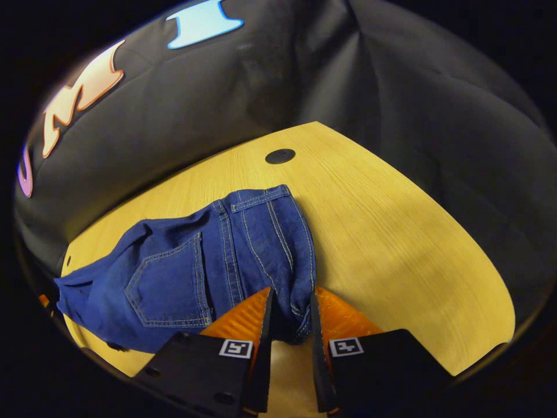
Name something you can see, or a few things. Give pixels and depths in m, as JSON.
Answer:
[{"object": "tabletop", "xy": [397, 232], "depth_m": 0.160}, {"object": "jeans", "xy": [199, 273], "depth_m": 0.157}, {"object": "back pocket", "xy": [167, 284], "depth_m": 0.150}]

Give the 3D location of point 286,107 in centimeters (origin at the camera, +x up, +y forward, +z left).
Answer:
(27.4, 38.5, -1.4)

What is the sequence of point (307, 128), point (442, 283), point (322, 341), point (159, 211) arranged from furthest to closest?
point (307, 128)
point (159, 211)
point (442, 283)
point (322, 341)

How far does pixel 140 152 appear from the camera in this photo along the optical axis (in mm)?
307

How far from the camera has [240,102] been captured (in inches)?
13.15

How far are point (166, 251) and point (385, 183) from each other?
289mm

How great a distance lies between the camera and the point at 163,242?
0.196 metres

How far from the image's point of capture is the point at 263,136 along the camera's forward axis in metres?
0.413

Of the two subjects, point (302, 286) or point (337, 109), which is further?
point (337, 109)

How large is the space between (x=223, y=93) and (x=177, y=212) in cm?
27.8

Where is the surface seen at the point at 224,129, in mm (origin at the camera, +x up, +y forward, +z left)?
(198, 370, 121)

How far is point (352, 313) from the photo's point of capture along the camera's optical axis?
8.5cm

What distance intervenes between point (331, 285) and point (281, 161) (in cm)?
23.0

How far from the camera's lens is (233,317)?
0.086 meters

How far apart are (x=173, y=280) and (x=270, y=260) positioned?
0.106 meters

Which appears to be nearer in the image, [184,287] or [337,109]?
[184,287]

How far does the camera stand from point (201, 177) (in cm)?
33.1

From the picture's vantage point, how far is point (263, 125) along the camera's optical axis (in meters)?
0.402
